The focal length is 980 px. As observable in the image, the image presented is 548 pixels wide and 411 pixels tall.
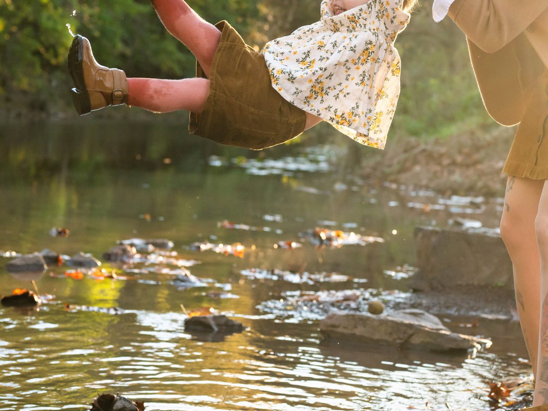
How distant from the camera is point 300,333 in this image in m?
6.24

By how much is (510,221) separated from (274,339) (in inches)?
106

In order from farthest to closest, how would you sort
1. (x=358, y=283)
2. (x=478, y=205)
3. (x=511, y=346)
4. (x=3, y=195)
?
(x=478, y=205) > (x=3, y=195) > (x=358, y=283) > (x=511, y=346)

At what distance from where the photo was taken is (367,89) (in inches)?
169

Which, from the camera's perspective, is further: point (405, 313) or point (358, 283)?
point (358, 283)

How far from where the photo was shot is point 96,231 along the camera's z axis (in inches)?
400

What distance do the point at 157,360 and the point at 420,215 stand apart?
30.5 feet

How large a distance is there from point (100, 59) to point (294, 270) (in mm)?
37934

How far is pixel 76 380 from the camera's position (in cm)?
469

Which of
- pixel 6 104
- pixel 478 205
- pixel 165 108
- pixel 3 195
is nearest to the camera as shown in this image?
pixel 165 108

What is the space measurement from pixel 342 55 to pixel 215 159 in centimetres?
1950

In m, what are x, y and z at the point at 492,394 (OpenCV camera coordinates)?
(1.10, 0.95, 4.95)

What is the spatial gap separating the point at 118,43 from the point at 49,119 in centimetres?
822

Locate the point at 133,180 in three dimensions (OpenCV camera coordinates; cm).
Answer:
(-236, -42, 1639)

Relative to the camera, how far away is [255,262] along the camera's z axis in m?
8.96

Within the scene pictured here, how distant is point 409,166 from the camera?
2023cm

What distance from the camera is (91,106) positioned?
3.90 metres

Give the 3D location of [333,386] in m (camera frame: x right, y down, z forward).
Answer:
(0.30, 0.91, 4.98)

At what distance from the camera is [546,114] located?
3.29m

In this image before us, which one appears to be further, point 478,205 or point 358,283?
point 478,205

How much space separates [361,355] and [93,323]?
1625 mm

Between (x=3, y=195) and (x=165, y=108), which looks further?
(x=3, y=195)

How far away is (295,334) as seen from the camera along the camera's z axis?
6.20 m
